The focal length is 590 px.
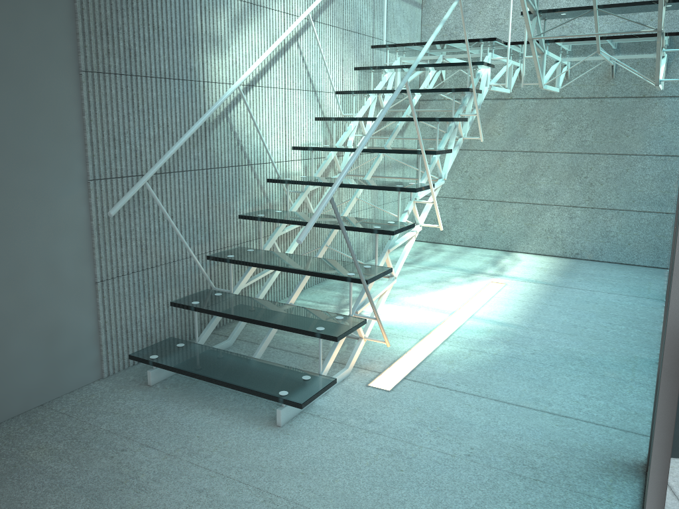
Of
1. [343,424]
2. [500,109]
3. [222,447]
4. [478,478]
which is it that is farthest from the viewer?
[500,109]

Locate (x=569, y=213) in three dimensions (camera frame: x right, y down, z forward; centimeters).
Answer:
(176, -16, 450)

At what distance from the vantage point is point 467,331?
9.72 ft

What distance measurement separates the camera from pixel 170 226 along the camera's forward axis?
2.62 m

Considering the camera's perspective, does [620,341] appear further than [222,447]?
Yes

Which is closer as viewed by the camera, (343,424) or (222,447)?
(222,447)

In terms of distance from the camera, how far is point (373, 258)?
4493 millimetres

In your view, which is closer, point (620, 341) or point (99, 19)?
point (99, 19)

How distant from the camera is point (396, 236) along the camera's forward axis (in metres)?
2.72

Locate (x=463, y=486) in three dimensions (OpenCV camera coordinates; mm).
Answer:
(359, 730, 1698)

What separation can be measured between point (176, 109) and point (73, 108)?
506 mm

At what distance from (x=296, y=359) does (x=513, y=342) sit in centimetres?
105

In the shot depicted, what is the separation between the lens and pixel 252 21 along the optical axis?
298 centimetres

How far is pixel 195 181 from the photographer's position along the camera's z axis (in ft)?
8.99

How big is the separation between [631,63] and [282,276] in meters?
2.88

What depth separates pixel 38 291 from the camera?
2.12 m

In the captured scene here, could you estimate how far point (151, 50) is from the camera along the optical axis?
7.99ft

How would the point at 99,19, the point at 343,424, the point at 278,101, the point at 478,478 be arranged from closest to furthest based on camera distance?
1. the point at 478,478
2. the point at 343,424
3. the point at 99,19
4. the point at 278,101

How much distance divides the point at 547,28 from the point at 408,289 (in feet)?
7.52

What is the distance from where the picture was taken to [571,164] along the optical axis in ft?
14.6

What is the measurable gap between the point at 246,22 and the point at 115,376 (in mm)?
1786

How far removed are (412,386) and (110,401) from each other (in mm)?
1157

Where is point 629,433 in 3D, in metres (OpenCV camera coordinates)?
(0.99, 0.68, 2.00)
